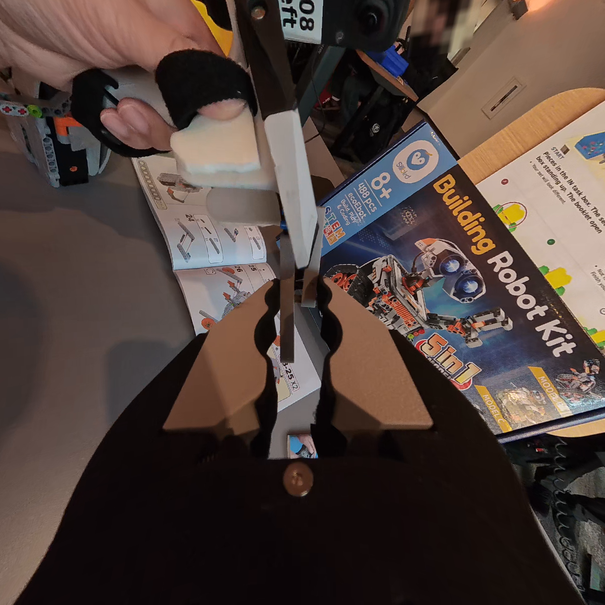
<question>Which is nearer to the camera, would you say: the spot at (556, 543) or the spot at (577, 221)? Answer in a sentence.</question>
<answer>Pretty sure it's the spot at (577, 221).</answer>
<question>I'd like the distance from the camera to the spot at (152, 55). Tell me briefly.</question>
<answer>Depth: 0.112 m.</answer>
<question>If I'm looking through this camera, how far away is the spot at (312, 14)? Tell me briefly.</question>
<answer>Somewhere near 0.151 m.</answer>
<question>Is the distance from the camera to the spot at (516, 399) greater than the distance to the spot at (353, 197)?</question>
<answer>no</answer>
